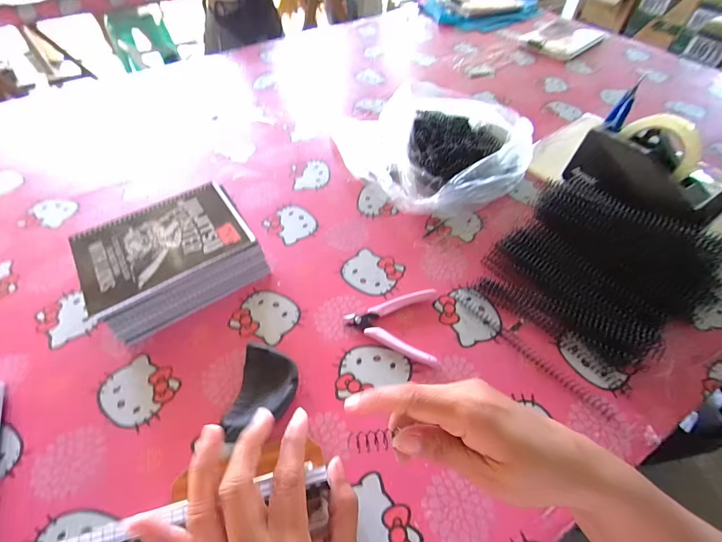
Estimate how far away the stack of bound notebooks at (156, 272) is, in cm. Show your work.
Opposite edges: (85, 307), (248, 225)
Physical span parallel to the image plane ≈ 25.3 cm
Span in the image = √((248 - 85)² + (307 - 225)²) = 182 px
Focal length ≈ 340 px
Depth = focal length × physical span / span in the image = 340 × 25.3 / 182 = 47.3 cm
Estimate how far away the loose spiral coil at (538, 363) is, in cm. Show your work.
Opposite edges: (461, 299), (614, 418)
Physical span parallel to the image plane ≈ 23.4 cm
Span in the image = √((614 - 461)² + (418 - 299)²) = 194 px
Depth = focal length × physical span / span in the image = 340 × 23.4 / 194 = 41.0 cm
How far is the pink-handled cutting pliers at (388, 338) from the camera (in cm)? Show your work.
Opposite edges: (344, 316), (438, 365)
Physical span parallel to the image plane ≈ 13.5 cm
Span in the image = √((438 - 344)² + (365 - 316)²) = 106 px
Depth = focal length × physical span / span in the image = 340 × 13.5 / 106 = 43.3 cm
